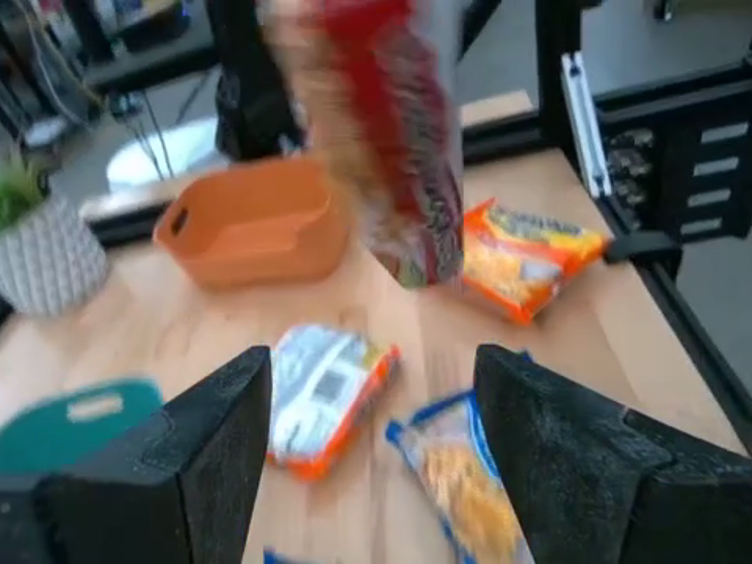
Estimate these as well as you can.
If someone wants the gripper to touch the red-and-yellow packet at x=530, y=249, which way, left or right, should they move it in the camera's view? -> right
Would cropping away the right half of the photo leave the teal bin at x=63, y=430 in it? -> yes
